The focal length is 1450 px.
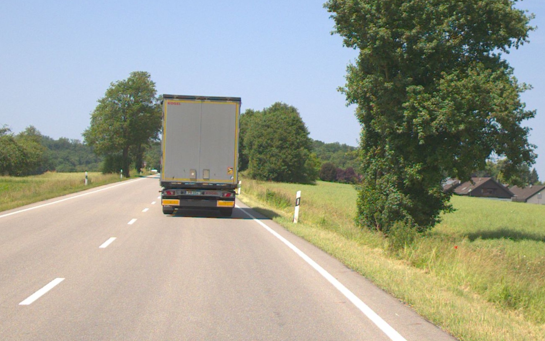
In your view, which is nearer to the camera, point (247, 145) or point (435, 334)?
point (435, 334)

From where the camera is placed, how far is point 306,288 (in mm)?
19110

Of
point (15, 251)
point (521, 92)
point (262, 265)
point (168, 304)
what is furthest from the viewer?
point (521, 92)

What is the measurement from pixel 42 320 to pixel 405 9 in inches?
1132

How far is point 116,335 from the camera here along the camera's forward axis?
1348 cm

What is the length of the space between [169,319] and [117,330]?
1075mm

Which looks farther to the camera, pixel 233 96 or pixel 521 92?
pixel 233 96

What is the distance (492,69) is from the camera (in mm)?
42092

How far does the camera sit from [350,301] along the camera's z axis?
1724 cm

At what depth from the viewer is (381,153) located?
45.8 m

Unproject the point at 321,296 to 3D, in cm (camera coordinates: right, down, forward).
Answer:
(60, 155, 1787)

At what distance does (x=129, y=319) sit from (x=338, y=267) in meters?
8.96

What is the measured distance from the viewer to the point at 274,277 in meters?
20.7

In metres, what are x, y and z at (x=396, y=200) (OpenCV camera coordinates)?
(3.71, 0.90, 43.31)

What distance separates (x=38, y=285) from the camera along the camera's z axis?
1934 cm

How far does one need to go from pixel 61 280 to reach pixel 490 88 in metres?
23.8

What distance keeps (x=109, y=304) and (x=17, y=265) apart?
6574 millimetres

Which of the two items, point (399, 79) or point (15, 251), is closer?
point (15, 251)

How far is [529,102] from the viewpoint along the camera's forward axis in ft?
138

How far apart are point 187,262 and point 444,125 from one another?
18502 mm

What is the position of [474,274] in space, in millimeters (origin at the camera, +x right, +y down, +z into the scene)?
(3404, 1746, 24362)

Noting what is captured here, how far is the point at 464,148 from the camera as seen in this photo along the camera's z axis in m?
42.5

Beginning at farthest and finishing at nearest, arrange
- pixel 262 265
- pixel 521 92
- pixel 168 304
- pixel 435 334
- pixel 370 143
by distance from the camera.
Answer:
pixel 370 143, pixel 521 92, pixel 262 265, pixel 168 304, pixel 435 334
